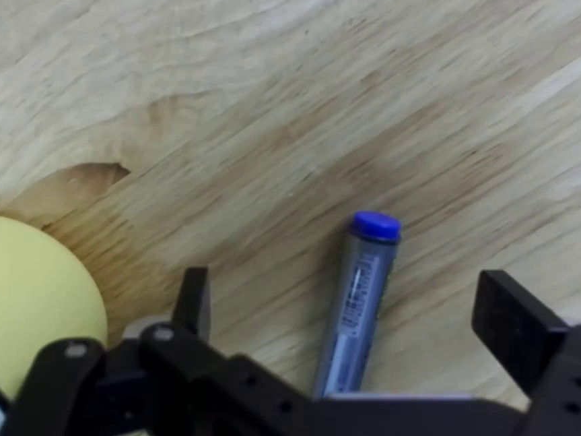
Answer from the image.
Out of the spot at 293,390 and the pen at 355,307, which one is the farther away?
The pen at 355,307 is further away.
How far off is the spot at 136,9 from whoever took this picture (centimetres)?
Maybe 16.0 centimetres.
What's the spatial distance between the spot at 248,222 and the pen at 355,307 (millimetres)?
They're about 50 millimetres apart.
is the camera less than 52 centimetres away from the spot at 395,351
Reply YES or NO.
YES
